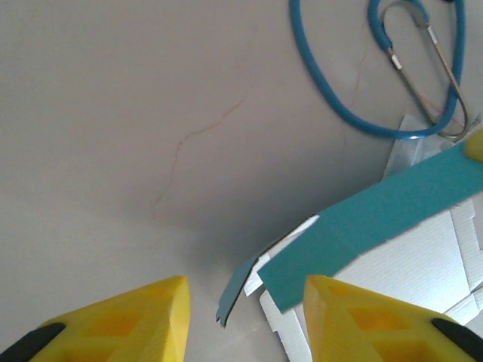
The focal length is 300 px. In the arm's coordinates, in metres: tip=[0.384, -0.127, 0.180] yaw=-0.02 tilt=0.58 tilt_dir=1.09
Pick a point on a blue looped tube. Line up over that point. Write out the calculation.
Blue looped tube: pixel (364, 126)
Going straight down, the gripper lands at: (192, 235)
Error right in the image ≈ 0.167 m
Error up in the image ≈ 0.100 m
Image right, in the arm's axes = (cos(yaw), sin(yaw)) = (cos(-0.02), sin(-0.02)) = (1.000, -0.020)
Image up, in the arm's axes = (-sin(yaw), cos(yaw)) = (0.020, 1.000)
Move = error right · image right + error up · image up = 0.167 · (1.000, -0.020) + 0.100 · (0.020, 1.000) = (0.169, 0.097) m
Goal = tip + move = (0.384, -0.127) + (0.169, 0.097) = (0.553, -0.030) m
Distance to move = √(0.169² + 0.097²) = 0.195 m
Already lined up (within 0.02 m)? 0.195 ≥ 0.02, so no
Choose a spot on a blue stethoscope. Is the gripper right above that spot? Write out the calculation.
Blue stethoscope: pixel (419, 15)
Going straight down, the gripper lands at: (192, 235)
Error right in the image ≈ 0.241 m
Error up in the image ≈ 0.225 m
Image right, in the arm's axes = (cos(yaw), sin(yaw)) = (cos(-0.02), sin(-0.02)) = (1.000, -0.020)
Image up, in the arm's axes = (-sin(yaw), cos(yaw)) = (0.020, 1.000)
Move = error right · image right + error up · image up = 0.241 · (1.000, -0.020) + 0.225 · (0.020, 1.000) = (0.245, 0.220) m
Goal = tip + move = (0.384, -0.127) + (0.245, 0.220) = (0.629, 0.093) m
Distance to move = √(0.245² + 0.220²) = 0.329 m
Lined up (within 0.02 m)? 0.329 ≥ 0.02, so no
